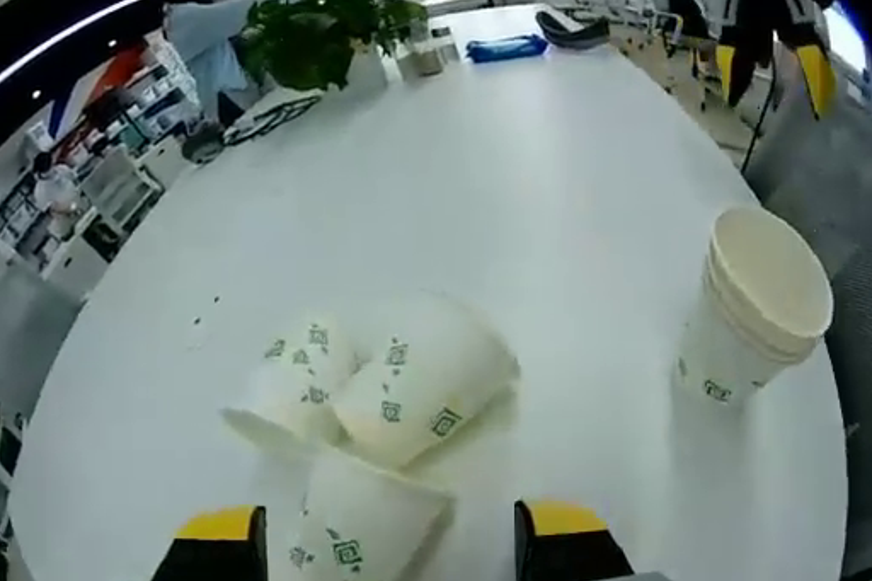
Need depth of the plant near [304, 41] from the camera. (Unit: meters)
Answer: 0.476m
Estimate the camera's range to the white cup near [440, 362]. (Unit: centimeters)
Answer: 17.3cm
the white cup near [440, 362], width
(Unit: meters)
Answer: 0.061m
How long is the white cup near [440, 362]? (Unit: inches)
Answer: 3.5in
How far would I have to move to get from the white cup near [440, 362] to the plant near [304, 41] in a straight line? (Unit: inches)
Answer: 25.8in
